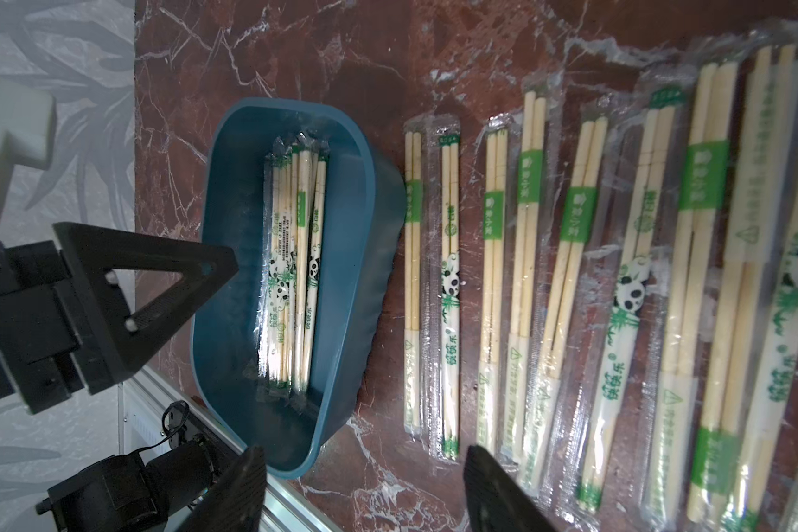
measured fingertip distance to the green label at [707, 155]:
186 mm
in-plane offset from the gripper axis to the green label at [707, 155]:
150 mm right, 72 mm up
